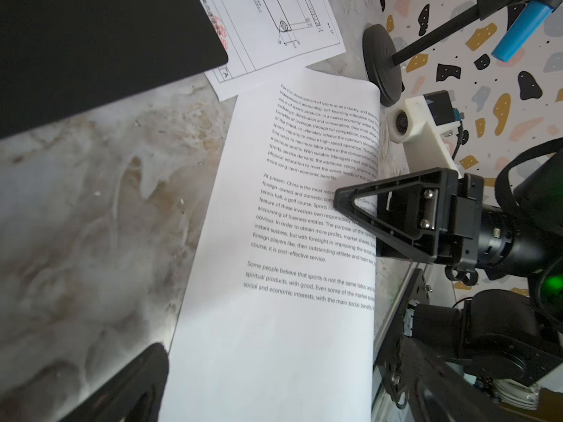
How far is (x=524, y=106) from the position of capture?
1.361ft

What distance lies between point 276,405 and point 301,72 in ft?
0.835

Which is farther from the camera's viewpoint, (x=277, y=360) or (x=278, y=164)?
(x=278, y=164)

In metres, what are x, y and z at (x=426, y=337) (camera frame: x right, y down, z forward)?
(0.190, 0.154, 0.300)

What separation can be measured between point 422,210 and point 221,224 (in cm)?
14.5

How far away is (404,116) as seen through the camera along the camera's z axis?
0.222m

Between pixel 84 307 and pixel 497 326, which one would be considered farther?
pixel 497 326

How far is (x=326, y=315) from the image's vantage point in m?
0.159

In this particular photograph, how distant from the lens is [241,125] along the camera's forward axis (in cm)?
17.8

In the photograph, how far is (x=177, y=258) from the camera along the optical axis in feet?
0.442

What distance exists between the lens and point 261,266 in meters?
0.162

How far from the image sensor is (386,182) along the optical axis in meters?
0.179

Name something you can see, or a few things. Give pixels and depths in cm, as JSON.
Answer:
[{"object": "text sheet", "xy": [280, 292], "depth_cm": 15.9}, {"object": "drawing sheet", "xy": [280, 32], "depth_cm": 22.3}]

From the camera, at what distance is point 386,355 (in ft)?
0.933

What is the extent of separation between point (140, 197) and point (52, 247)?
0.040m

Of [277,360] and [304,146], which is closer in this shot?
[277,360]

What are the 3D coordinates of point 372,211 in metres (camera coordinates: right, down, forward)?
(0.077, 0.001, 0.198)

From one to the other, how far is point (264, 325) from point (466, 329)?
0.883 ft
